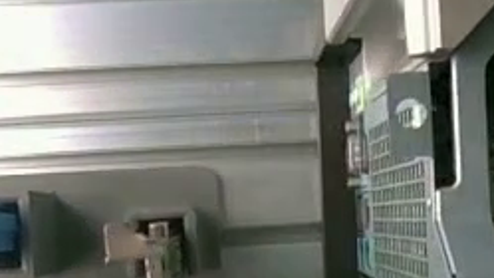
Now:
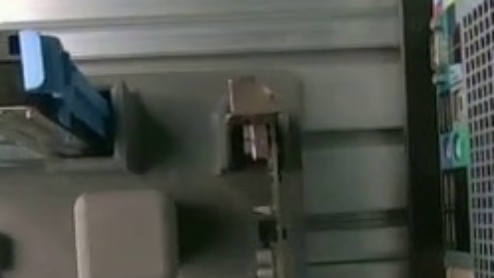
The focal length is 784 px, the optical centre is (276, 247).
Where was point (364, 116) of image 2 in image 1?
[283, 212]
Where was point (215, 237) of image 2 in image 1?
out of view
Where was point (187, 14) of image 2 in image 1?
[106, 113]
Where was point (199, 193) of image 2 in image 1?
out of view
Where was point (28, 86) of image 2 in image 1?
out of view
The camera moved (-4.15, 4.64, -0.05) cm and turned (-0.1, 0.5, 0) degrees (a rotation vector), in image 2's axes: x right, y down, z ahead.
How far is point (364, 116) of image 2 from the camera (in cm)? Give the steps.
In image 1: (283, 212)
Lens distortion: small
With the camera's turn undone = (283, 212) rotated by (0.1, -0.5, 0) degrees = (276, 211)
Shift in y = 211 − 116 = 95 px
Pixels from centre = 211 − 247 = -36 px
Depth = (focal length × move down − pixels from centre × move ahead) / shift = (784 × 4.64 − (-36) × (-0.05)) / 95 = (3637.76 − 1.8) / 95 = 3635.96 / 95 = 38.3 cm
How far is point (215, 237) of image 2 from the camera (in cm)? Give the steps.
In image 1: out of view, so can't triangulate
Depth ≈ 37.2 cm
